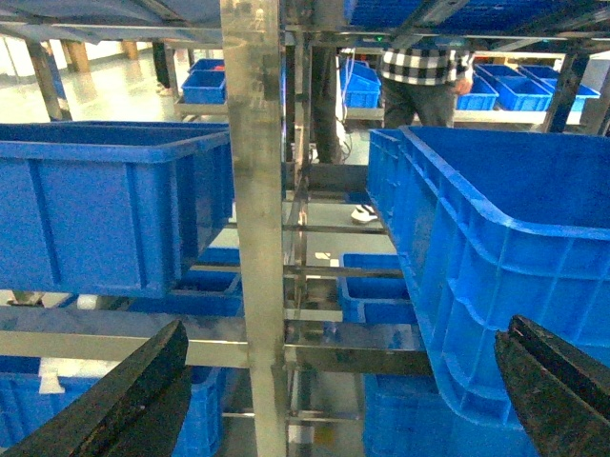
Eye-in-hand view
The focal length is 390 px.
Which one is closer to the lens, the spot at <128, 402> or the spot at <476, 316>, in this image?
The spot at <128, 402>.
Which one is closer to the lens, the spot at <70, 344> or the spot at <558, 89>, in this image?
The spot at <70, 344>.
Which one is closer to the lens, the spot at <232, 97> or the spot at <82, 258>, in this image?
The spot at <232, 97>.
